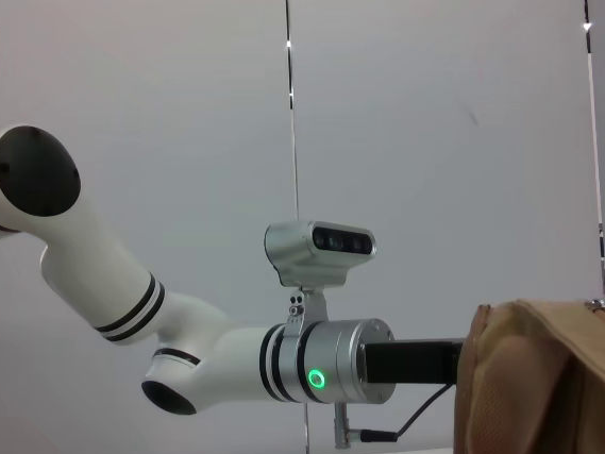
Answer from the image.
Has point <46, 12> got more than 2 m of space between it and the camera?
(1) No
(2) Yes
(1)
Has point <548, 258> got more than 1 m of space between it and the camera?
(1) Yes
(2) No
(2)
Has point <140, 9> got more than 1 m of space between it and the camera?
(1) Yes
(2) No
(2)
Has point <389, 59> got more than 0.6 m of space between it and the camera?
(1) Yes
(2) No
(1)
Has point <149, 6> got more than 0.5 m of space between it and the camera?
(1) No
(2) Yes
(2)
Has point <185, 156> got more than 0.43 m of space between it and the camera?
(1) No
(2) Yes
(2)
